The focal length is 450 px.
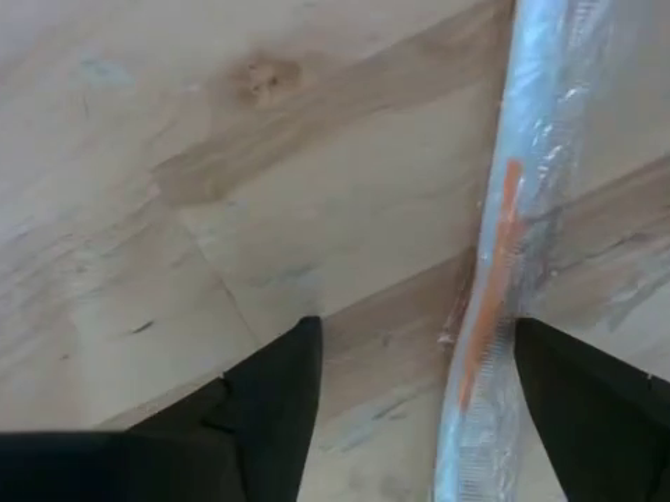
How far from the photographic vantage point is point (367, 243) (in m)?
0.105

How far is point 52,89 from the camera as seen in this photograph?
3.79 inches

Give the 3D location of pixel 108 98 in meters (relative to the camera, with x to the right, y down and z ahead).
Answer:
(-0.046, -0.031, 0.097)

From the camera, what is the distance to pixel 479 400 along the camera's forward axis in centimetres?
10.8

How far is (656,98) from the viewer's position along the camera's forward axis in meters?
0.093

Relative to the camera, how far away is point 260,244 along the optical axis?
103 mm

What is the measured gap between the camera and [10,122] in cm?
9.8

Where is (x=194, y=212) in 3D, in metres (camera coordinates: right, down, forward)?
(-0.030, -0.008, 0.101)

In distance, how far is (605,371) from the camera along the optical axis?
0.072 m

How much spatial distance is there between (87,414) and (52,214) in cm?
5.1

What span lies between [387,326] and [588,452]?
0.164ft

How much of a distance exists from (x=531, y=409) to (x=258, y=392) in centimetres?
6.0

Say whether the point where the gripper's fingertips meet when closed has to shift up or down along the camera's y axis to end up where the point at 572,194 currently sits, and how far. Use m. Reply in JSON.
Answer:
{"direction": "up", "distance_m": 0.033}

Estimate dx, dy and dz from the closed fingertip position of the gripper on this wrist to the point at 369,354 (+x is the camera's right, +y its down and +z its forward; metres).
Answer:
(-0.011, 0.005, 0.003)

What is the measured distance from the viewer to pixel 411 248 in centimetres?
10.5

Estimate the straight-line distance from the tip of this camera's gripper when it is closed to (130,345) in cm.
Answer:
6.7

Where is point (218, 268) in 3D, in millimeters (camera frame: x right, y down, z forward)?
(-26, 4, 104)

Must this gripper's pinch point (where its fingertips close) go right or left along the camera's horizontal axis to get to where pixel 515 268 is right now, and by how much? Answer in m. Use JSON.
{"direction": "right", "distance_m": 0.023}

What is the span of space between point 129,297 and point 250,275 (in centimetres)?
2.8

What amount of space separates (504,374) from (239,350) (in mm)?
64

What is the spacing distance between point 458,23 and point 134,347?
10.3 cm

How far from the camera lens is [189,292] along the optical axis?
106 mm
